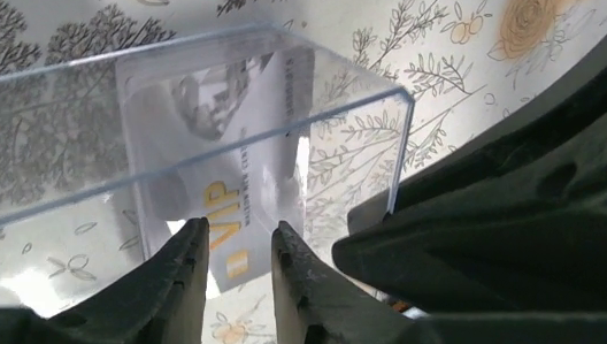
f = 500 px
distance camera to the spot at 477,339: 0.034 metres
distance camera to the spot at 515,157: 0.127 metres
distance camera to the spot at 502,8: 0.231 metres
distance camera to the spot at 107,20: 0.131 metres
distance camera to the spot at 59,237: 0.157 metres
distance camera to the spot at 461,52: 0.230 metres
